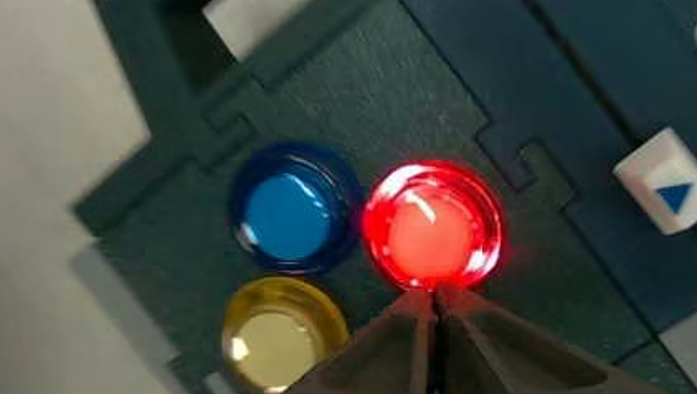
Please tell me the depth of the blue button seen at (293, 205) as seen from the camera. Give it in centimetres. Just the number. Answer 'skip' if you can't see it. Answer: 16.5
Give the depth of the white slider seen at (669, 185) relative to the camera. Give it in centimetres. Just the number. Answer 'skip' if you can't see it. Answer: 13.8
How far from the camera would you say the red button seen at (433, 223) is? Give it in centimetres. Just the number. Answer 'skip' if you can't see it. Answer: 15.9
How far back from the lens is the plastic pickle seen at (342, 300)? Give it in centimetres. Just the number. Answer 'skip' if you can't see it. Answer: skip
